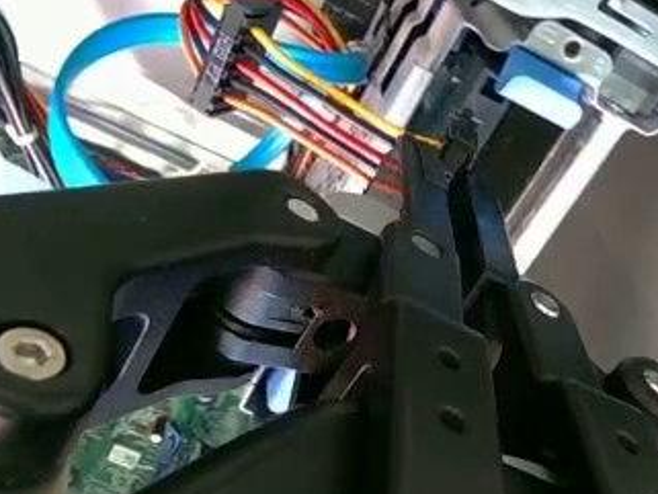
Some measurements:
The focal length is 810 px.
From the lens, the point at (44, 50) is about 0.31 metres away.
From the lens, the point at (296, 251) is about 0.11 metres away.
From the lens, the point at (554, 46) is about 0.15 metres away.
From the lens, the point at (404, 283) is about 0.11 metres away.
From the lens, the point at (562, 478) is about 0.09 metres away.
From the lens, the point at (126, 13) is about 0.31 metres away.
